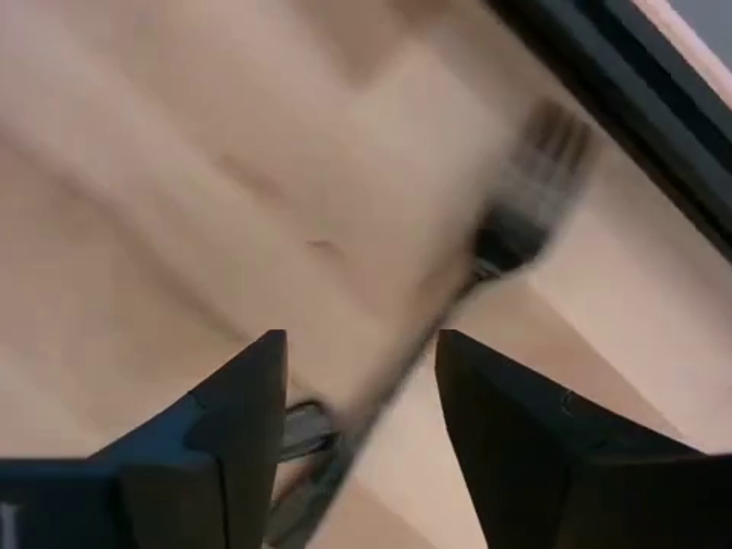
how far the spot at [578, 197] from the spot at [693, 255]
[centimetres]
roughly 4.7 cm
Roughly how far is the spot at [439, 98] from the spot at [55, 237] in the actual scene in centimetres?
roughly 13.1 cm
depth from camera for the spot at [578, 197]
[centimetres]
roughly 17.2 cm
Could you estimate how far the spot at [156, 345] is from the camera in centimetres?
roughly 15.8 cm
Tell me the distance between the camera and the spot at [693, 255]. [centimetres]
roughly 18.0 cm
